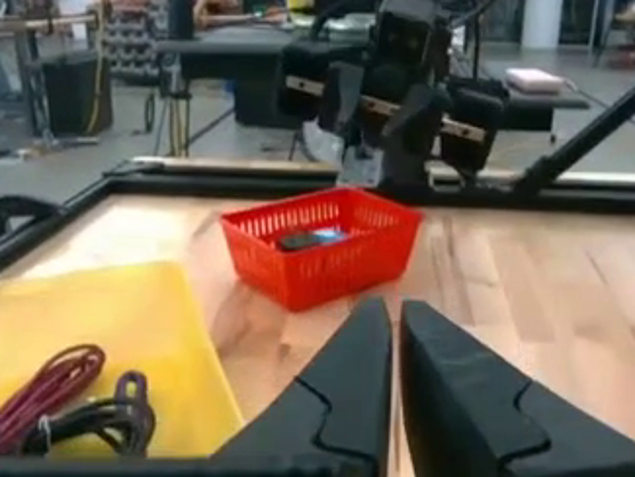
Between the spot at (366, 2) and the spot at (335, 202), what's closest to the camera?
The spot at (366, 2).
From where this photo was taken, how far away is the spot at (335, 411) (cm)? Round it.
Approx. 7 centimetres.
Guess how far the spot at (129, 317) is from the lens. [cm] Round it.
Approx. 41 centimetres.
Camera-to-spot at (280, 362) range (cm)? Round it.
Approx. 38 centimetres.
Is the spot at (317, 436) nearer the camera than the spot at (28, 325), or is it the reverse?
The spot at (317, 436).
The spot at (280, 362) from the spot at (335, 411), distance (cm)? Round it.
Approx. 32 centimetres.
